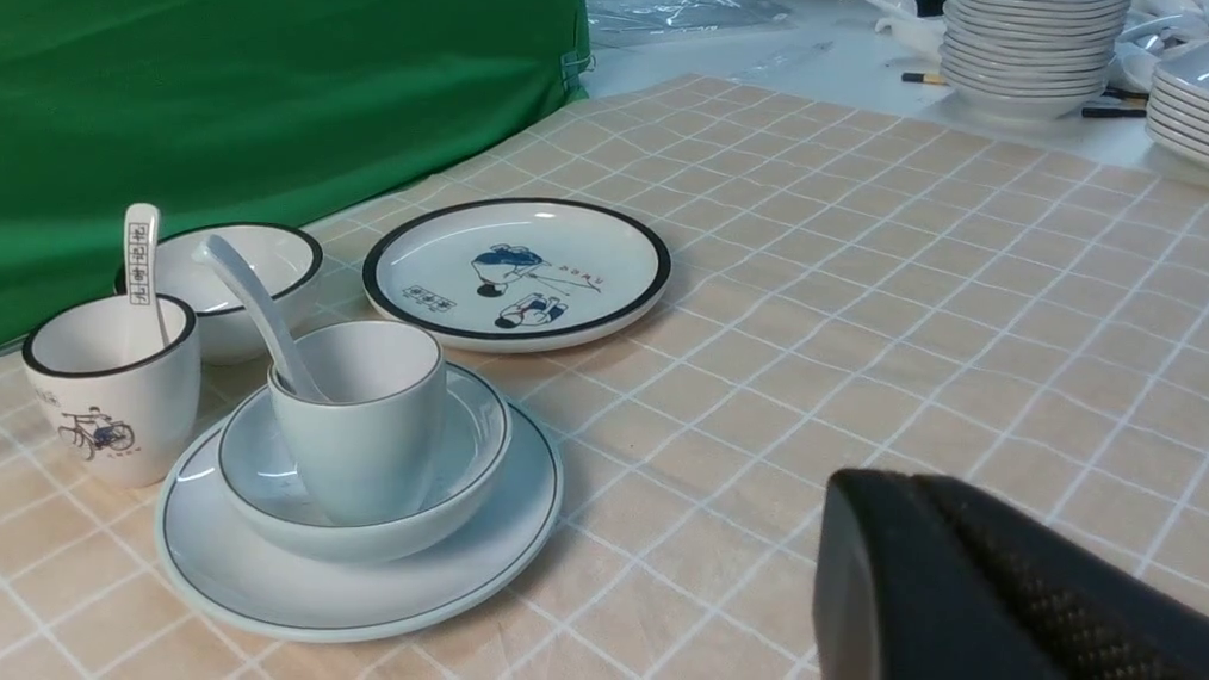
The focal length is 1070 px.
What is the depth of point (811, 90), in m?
0.997
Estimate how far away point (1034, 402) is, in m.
0.553
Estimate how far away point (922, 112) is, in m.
0.931
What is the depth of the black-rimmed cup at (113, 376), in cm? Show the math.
Real size ≈ 9.2 cm
Edges: (105, 297), (124, 485)
Apparent size = √((124 − 105)² + (485 − 297)²) = 189 px
Depth = focal length × real size / apparent size = 1070 × 9.2 / 189 = 52.1 cm
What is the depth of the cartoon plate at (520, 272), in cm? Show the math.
Real size ≈ 18.4 cm
Edges: (364, 275), (668, 275)
Apparent size = 668 − 364 = 304 px
Depth = focal length × real size / apparent size = 1070 × 18.4 / 304 = 64.8 cm
